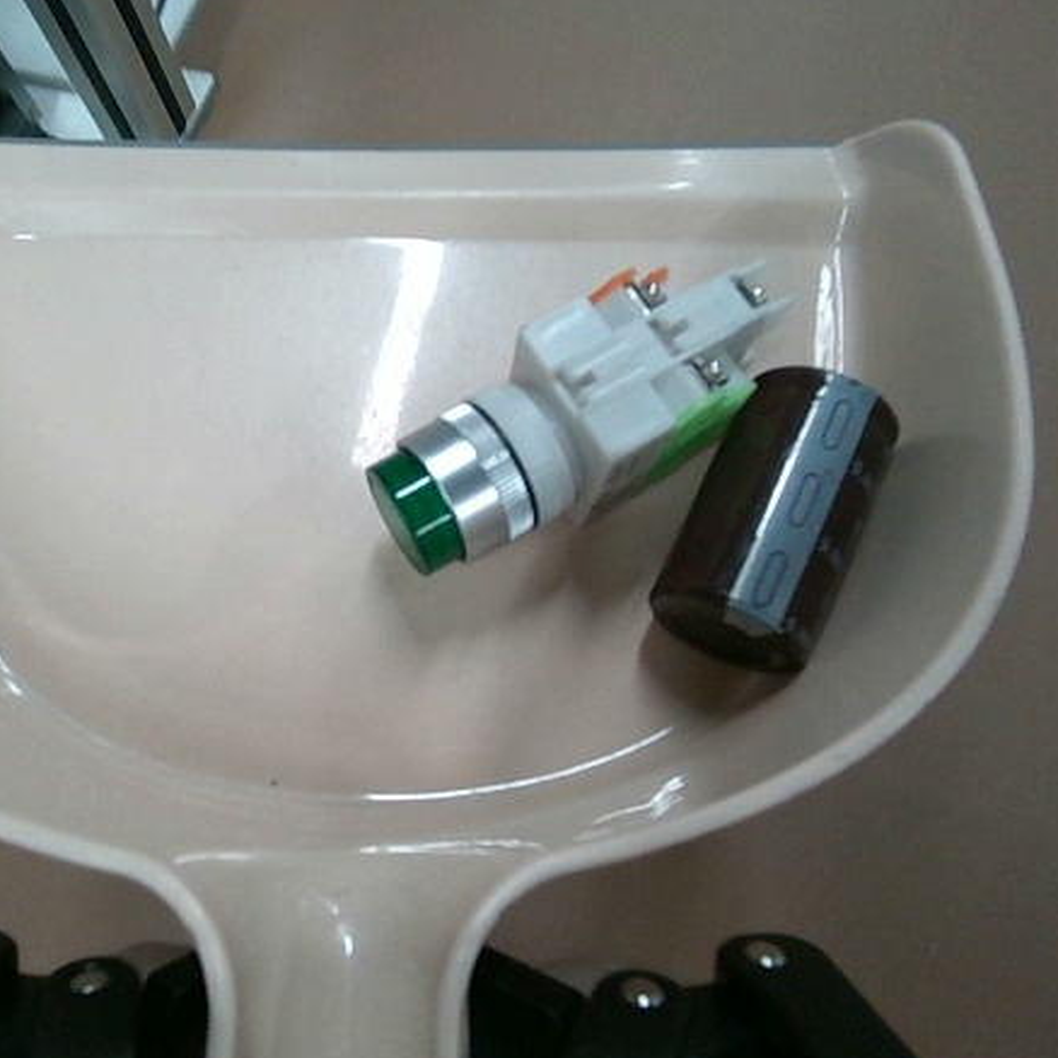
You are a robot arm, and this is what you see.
Question: How much jaw opening does the small black cylinder require?
(A) 6 cm
(B) 3 cm
Answer: B

Question: Of the two, the handle and the small black cylinder, which one is farther back?
(A) the small black cylinder
(B) the handle
Answer: A

Question: What is the length of the small black cylinder at its widest or tallest, whichever is longer?
(A) 4 cm
(B) 3 cm
(C) 2 cm
(D) 6 cm
Answer: D

